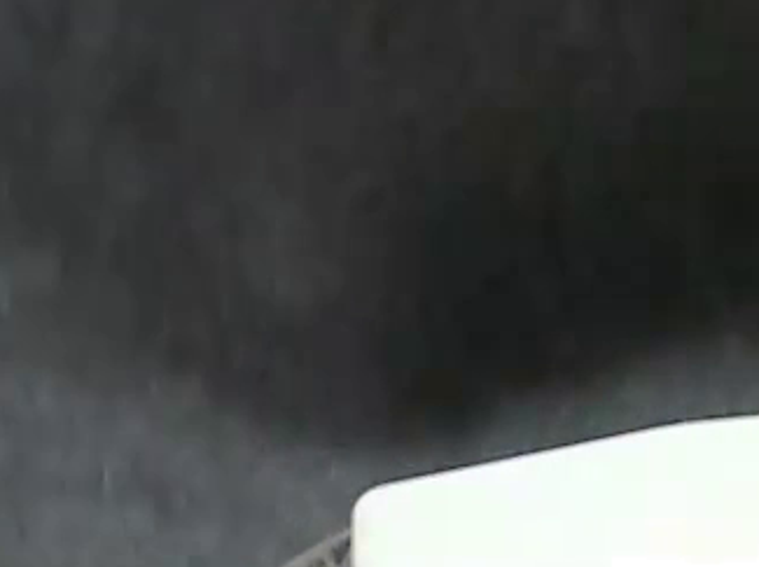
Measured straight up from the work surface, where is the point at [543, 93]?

It's 0 millimeters up.

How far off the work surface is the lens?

It's 110 millimeters up.

